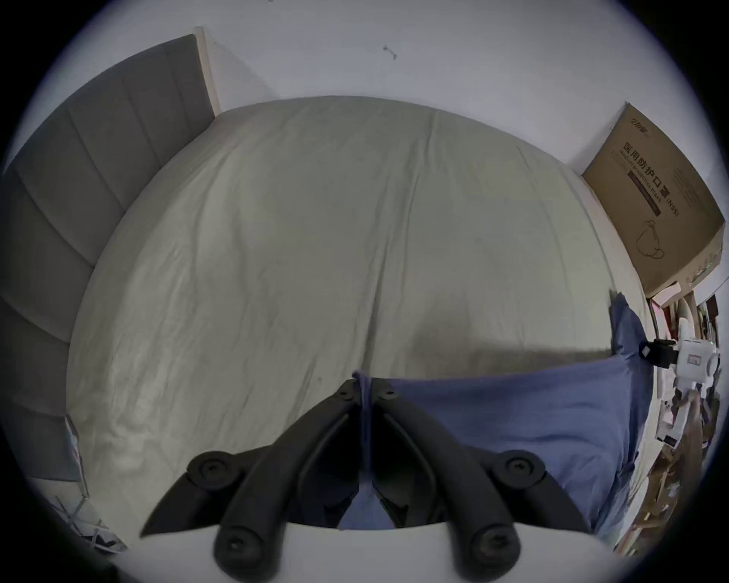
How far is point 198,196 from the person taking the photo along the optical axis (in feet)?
0.849

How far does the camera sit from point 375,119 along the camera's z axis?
0.391m

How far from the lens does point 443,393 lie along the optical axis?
169 millimetres

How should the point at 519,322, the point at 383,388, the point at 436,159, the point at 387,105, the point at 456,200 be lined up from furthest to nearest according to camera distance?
the point at 387,105
the point at 436,159
the point at 456,200
the point at 519,322
the point at 383,388

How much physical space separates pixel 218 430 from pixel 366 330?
17.0 cm

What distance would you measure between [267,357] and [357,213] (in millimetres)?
187

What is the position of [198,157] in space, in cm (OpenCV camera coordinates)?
(-36.8, -30.0, 32.1)

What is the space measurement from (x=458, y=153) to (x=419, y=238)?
0.897 feet

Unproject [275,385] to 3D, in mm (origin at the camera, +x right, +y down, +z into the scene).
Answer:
(-76, 79, 165)

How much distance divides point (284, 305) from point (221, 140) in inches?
19.01

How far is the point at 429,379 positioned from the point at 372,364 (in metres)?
0.053

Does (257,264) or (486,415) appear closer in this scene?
(486,415)

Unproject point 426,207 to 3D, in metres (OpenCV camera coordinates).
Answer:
(0.082, -0.112, 0.264)

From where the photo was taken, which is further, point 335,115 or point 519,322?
point 335,115

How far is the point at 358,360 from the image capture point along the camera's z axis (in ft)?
0.591

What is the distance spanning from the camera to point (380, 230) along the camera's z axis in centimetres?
24.0

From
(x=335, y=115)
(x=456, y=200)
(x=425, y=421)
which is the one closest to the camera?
(x=425, y=421)

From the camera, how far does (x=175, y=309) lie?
0.182 m

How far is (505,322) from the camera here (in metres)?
0.204

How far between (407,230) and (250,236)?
0.186 meters

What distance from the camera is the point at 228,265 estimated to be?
209 mm

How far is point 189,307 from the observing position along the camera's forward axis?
185 mm

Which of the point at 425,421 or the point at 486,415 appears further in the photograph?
the point at 486,415
